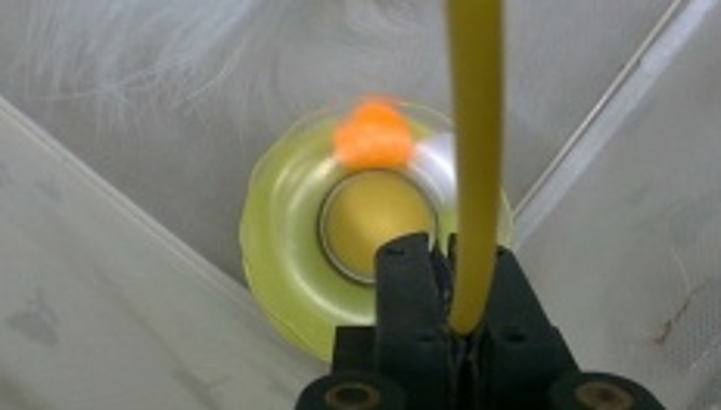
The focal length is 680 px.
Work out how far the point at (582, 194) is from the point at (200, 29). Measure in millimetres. 164 millimetres
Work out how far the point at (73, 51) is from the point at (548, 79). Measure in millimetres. 193 millimetres
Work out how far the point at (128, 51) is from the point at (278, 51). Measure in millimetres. 60 millimetres
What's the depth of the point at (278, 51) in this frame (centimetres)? 27.8 centimetres
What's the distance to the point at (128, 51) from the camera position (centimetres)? 27.8 centimetres
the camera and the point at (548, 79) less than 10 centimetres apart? nope
